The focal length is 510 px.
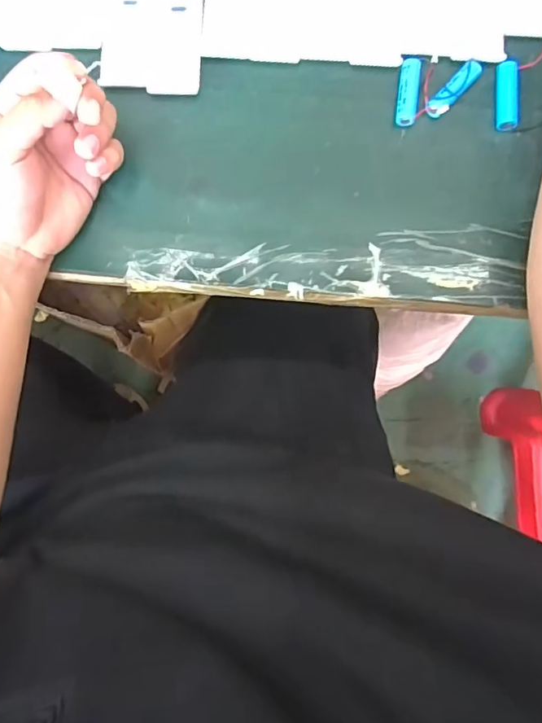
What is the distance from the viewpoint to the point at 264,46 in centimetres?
37.9

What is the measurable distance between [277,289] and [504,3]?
286 millimetres

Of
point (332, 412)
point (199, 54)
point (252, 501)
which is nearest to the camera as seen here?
point (252, 501)

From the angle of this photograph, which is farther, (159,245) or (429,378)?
(429,378)

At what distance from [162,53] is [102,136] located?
11.8 centimetres

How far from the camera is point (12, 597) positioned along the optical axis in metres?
0.28

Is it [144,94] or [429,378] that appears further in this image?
[429,378]

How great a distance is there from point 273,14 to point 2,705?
46.5 centimetres

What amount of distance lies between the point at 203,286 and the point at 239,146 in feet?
0.37

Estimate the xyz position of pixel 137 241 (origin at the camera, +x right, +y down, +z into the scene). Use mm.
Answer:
(-102, -92, 374)

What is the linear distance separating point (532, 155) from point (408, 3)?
0.509 feet

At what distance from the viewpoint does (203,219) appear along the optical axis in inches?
14.90

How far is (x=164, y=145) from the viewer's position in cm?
37.4

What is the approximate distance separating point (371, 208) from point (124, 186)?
0.19m

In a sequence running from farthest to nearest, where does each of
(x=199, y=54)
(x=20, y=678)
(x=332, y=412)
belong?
(x=332, y=412) → (x=199, y=54) → (x=20, y=678)

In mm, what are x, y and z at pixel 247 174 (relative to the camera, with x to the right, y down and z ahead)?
(-18, -145, 380)

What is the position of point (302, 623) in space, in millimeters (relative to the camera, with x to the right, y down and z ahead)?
(14, 128, 266)

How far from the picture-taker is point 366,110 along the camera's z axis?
0.38m

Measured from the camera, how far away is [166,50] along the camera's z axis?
37.4 cm

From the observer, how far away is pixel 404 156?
0.39 m

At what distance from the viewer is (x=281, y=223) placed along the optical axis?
1.243 feet

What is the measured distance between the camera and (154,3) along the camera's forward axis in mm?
377

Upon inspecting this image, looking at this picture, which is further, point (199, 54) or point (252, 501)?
point (199, 54)
